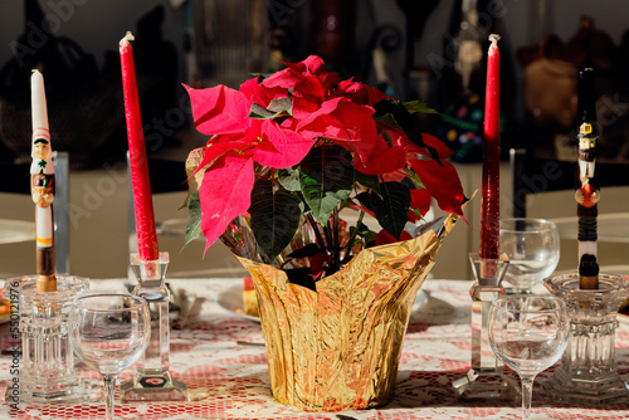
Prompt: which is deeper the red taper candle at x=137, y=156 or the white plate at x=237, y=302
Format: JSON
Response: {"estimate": "white plate"}

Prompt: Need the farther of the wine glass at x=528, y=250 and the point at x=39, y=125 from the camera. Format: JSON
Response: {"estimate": "wine glass at x=528, y=250"}

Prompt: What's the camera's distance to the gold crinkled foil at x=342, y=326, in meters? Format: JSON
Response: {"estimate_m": 1.22}

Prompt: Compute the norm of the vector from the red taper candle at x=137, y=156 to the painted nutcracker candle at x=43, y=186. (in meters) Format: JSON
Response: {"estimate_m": 0.10}

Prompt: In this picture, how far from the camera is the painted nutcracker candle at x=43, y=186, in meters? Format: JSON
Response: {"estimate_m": 1.26}

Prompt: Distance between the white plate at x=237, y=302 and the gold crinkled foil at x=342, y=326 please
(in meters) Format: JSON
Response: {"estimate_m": 0.44}

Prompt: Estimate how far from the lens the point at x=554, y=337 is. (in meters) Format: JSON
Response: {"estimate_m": 1.17}

